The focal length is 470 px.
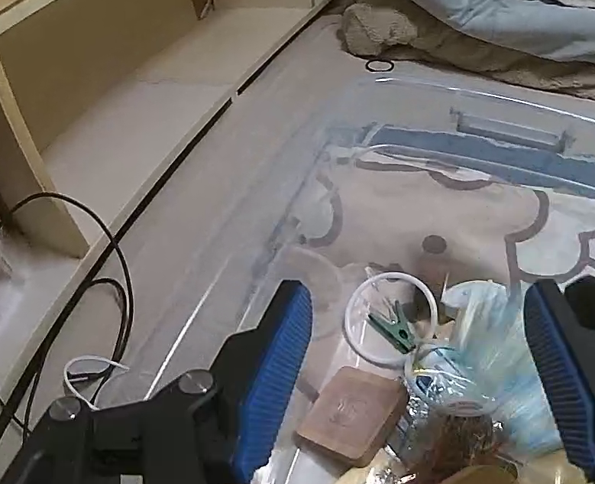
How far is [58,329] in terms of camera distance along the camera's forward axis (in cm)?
47.0

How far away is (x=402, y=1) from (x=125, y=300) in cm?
62.3

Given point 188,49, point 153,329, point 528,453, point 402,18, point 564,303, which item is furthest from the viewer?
point 188,49

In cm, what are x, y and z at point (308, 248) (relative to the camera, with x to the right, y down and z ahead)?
(1.1, 0.7, 47.7)

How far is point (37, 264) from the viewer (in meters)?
0.49

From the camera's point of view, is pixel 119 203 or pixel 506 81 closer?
pixel 119 203

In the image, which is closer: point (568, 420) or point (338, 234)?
point (568, 420)

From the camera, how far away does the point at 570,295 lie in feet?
0.43

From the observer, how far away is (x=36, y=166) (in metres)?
0.40

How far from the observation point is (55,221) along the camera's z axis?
46.0 cm

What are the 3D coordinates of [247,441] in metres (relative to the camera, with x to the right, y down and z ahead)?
(-0.011, 0.038, 0.084)

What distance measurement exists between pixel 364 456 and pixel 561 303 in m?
0.25

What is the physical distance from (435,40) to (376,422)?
2.079 feet

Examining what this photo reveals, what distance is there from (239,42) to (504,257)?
0.63 m

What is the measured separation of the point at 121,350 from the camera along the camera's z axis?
43.3cm

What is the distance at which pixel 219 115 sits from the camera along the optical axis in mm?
699

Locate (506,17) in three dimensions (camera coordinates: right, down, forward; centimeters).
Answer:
(31.8, -35.1, 62.0)

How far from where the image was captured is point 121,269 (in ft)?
1.67

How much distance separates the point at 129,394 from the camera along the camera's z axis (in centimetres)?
38.5

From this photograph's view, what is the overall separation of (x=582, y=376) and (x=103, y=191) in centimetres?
58.9

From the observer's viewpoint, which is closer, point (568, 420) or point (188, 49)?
point (568, 420)

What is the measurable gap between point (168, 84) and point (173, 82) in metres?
0.01

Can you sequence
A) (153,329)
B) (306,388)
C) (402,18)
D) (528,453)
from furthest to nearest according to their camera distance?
(402,18) → (153,329) → (306,388) → (528,453)
